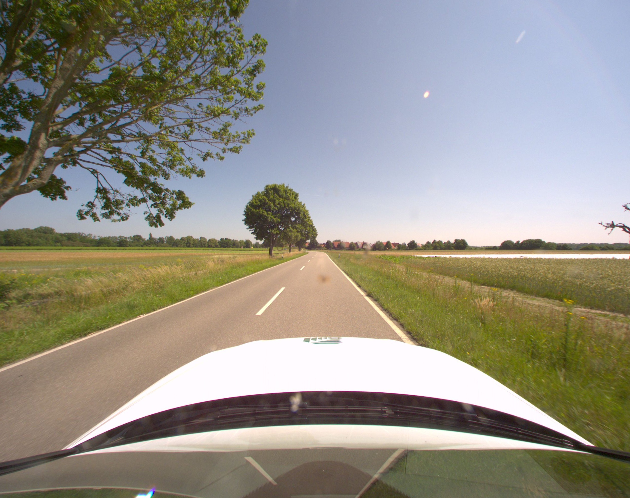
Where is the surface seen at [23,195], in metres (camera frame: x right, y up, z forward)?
(-7.25, 1.27, 5.78)

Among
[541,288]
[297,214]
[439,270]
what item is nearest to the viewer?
[541,288]

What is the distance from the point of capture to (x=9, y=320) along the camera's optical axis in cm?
503

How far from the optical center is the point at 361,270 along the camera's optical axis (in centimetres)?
1528

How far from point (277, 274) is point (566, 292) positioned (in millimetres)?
12830

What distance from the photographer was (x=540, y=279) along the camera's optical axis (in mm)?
9033

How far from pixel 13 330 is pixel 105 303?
220 cm

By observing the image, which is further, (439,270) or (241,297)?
(439,270)

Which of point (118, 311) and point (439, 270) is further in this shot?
point (439, 270)

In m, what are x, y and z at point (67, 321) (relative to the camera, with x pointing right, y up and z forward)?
(-5.44, -1.58, 5.10)

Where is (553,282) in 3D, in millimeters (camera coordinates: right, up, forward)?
(8714, -1271, 8783)

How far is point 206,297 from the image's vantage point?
7878mm

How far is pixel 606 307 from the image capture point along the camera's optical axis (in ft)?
22.8

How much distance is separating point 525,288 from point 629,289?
2.70 m

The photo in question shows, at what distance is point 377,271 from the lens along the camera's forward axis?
14142 mm

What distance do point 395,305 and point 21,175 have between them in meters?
9.74

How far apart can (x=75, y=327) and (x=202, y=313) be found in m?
2.20

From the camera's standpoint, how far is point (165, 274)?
33.8 feet

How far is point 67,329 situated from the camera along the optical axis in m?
4.39

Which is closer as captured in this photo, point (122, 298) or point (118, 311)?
point (118, 311)

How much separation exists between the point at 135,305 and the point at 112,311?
68cm

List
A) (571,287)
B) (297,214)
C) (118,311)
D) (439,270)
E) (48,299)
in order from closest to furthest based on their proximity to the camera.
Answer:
(118,311), (48,299), (571,287), (439,270), (297,214)

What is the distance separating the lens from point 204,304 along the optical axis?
682cm
